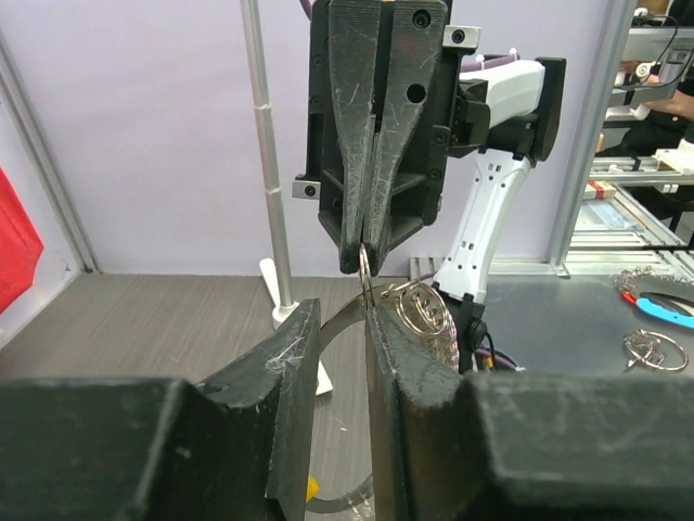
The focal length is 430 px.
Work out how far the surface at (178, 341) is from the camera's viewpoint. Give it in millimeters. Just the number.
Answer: 717
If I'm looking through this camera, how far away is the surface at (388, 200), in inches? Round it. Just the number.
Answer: 6
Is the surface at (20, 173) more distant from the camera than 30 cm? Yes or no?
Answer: yes
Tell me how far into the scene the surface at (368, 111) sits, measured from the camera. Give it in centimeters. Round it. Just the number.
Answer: 17
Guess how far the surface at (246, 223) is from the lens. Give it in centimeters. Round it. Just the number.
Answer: 87
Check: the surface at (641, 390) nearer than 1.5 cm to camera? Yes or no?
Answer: no
